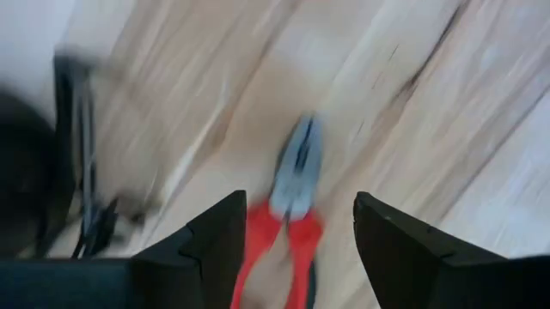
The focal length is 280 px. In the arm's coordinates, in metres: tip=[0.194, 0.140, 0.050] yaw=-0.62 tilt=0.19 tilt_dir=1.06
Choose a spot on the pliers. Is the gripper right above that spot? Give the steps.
Pliers: at (285, 209)
Going straight down, the gripper lands at: (298, 181)
Offset right in the picture ≈ -0.007 m
Offset up in the picture ≈ -0.015 m
Picture right, in the arm's axes = (cos(yaw), sin(yaw)) = (cos(-0.62), sin(-0.62)) = (0.814, -0.581)
Picture up, in the arm's axes = (-sin(yaw), cos(yaw)) = (0.581, 0.814)
Move = offset right · picture right + offset up · picture up = -0.007 · (0.814, -0.581) + (-0.015) · (0.581, 0.814) = (-0.014, -0.008) m
Target = tip + move = (0.194, 0.140) + (-0.014, -0.008) = (0.180, 0.132) m
Distance to move = √((-0.014)² + (-0.008)²) = 0.016 m
Lined up (within 0.02 m)? 0.016 < 0.02, so yes
